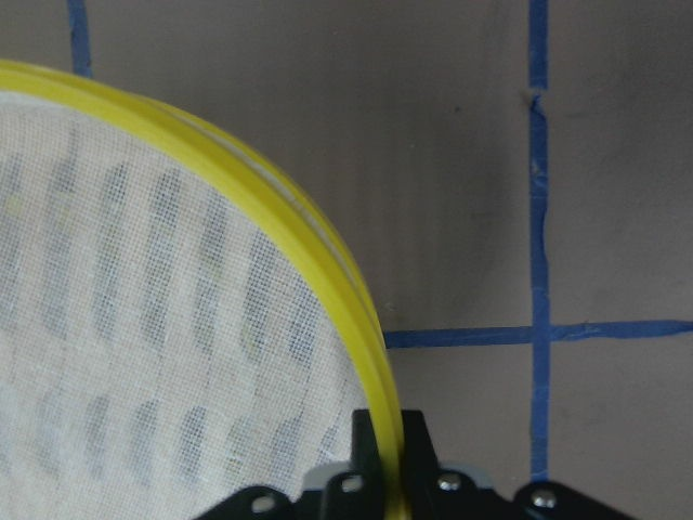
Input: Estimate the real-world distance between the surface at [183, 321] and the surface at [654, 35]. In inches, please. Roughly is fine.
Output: 11 in.
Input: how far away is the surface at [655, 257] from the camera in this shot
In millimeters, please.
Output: 277 mm.
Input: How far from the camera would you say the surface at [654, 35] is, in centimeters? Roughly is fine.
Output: 26 cm.
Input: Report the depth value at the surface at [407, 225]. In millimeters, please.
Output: 277 mm.
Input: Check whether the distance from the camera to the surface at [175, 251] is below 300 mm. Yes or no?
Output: Yes.
